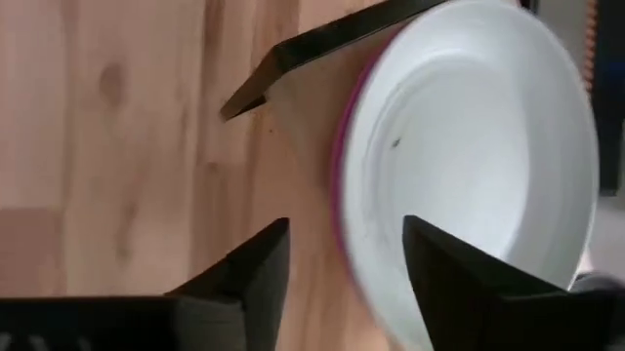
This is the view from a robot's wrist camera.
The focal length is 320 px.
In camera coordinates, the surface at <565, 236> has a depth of 22 cm.
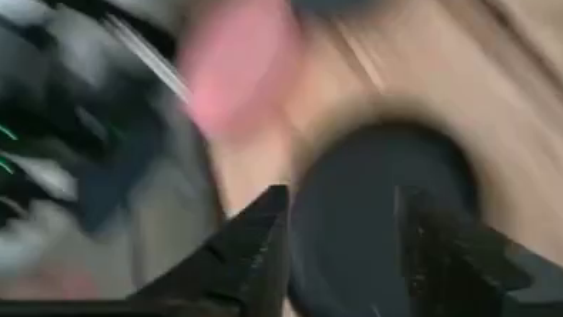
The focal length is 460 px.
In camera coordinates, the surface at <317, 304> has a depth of 41 cm.
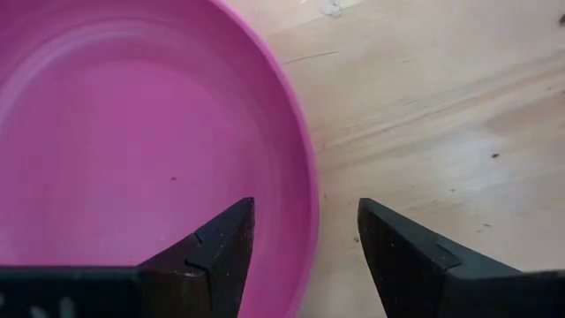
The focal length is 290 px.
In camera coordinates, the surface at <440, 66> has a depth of 13 cm.
